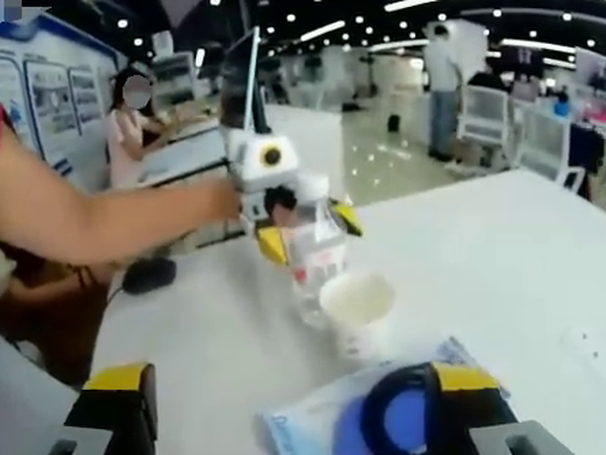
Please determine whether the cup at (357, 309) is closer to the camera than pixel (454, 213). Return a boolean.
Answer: true
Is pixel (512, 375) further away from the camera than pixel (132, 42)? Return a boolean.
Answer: false
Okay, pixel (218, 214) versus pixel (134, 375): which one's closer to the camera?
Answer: pixel (134, 375)
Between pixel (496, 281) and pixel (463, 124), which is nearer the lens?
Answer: pixel (496, 281)
